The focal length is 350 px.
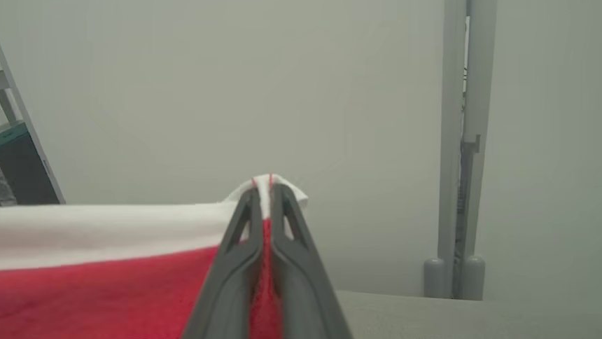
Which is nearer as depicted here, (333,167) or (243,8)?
(243,8)

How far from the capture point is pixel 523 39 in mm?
536

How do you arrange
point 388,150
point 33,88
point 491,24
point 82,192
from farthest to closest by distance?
point 82,192 > point 33,88 > point 388,150 > point 491,24

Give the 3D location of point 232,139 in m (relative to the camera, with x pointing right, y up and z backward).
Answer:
(-0.141, 0.062, -0.696)

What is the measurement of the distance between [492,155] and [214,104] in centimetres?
50.6

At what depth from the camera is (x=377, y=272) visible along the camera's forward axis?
0.75 meters

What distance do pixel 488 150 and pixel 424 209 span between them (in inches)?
5.82

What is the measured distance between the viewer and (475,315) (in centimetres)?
44.0

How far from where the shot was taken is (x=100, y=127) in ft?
2.47

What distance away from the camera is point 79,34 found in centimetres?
66.7

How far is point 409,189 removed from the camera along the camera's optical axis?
0.67 metres

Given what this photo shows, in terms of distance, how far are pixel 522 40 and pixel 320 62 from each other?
11.75 inches

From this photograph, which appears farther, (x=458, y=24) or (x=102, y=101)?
(x=102, y=101)

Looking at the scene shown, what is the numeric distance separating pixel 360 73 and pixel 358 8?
0.336 feet

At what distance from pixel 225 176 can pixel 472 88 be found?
0.48m

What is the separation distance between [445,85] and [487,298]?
1.440 feet

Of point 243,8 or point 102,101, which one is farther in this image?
point 102,101

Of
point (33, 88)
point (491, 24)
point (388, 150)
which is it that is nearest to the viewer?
point (491, 24)

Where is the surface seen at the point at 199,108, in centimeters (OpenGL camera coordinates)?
(-20.8, 12.3, -68.4)

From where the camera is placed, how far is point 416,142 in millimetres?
630

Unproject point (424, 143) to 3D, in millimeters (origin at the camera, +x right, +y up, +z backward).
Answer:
(212, 46, -627)

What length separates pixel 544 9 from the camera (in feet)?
1.69

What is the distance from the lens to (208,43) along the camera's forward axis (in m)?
0.63
